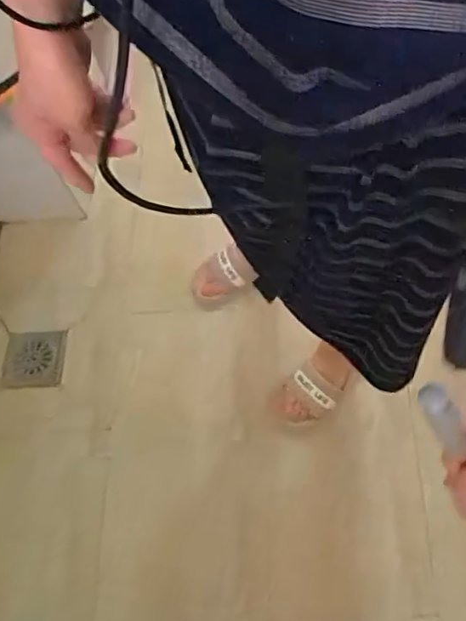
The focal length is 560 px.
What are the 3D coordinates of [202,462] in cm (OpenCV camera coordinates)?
(-5.0, 29.1, 114.9)

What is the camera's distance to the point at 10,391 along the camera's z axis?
1.28 m

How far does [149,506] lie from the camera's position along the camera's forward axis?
44.12 inches

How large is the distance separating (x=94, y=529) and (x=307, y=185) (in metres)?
0.89

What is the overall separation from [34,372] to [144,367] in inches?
9.25

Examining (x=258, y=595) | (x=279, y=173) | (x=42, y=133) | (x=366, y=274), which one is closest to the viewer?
(x=279, y=173)

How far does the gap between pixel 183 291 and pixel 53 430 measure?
378 millimetres

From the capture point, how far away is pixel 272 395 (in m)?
1.18

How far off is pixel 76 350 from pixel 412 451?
2.448 ft

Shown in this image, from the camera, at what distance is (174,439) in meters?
1.17

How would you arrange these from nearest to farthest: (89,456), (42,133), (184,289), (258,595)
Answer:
(42,133), (258,595), (89,456), (184,289)

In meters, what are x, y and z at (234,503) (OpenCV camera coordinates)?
(0.011, 0.360, 1.113)

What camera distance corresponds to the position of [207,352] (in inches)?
48.99

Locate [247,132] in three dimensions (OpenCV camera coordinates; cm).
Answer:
(1.2, -12.8, 39.5)

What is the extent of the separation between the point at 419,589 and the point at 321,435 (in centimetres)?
32.6

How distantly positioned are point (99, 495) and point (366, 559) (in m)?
0.51

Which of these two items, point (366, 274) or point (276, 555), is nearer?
point (366, 274)

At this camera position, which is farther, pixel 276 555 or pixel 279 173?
pixel 276 555

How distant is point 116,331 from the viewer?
1301mm

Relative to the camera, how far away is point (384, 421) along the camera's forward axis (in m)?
1.14

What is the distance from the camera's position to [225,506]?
1.11m

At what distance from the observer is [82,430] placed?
121.0cm

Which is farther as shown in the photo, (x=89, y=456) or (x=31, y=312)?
(x=31, y=312)
